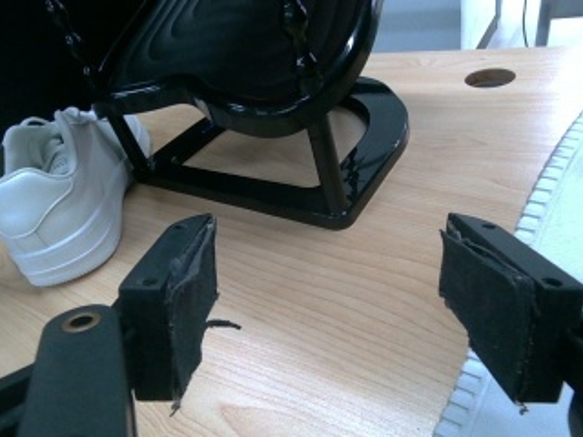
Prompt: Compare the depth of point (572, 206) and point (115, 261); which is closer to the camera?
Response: point (572, 206)

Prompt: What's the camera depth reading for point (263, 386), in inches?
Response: 8.6 inches

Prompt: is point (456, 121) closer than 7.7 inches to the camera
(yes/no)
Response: no

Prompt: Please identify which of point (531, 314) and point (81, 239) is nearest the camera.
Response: point (531, 314)

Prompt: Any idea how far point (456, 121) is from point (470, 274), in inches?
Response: 12.9 inches

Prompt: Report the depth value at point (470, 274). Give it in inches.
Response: 3.4 inches

